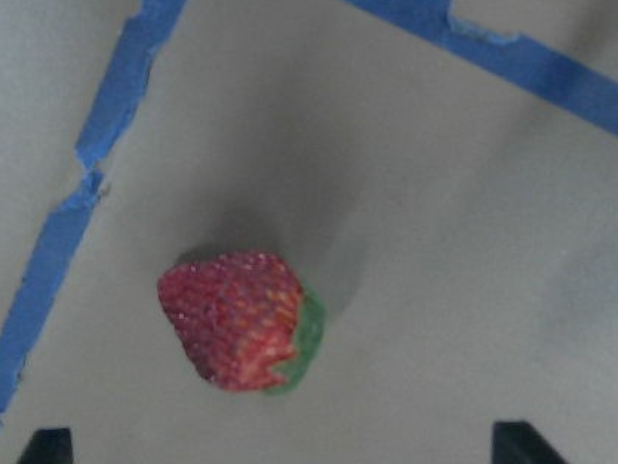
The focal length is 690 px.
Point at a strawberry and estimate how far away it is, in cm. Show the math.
Pixel: (248, 323)
Endpoints: (216, 258), (285, 390)
Apparent size = √((285 - 216)² + (390 - 258)²) = 149 px
True size ≈ 3.3 cm
Depth = focal length · true size / apparent size = 690 · 3.3 / 149 = 15.3 cm
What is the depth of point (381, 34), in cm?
14.3
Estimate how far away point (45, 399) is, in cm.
19.2
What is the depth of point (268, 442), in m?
0.196
